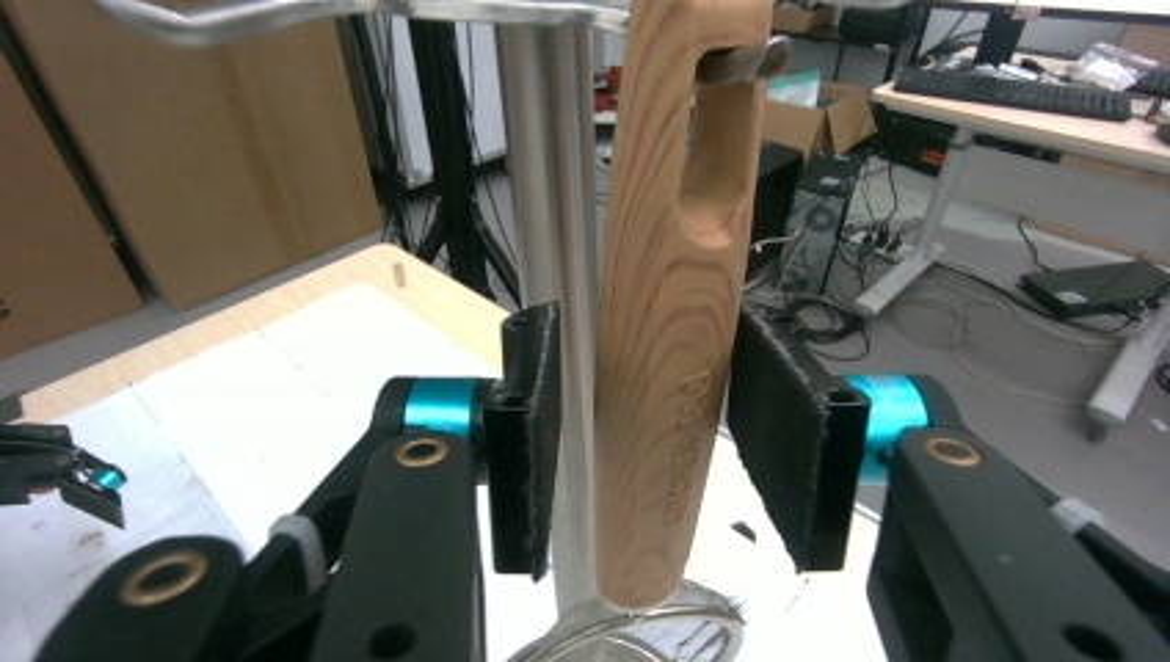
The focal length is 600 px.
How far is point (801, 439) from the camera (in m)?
0.080
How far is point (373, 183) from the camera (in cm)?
212.0
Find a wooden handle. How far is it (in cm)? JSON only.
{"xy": [655, 332], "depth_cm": 8.9}
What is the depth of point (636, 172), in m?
0.080
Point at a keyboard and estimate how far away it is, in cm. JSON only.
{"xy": [1099, 103], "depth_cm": 116.8}
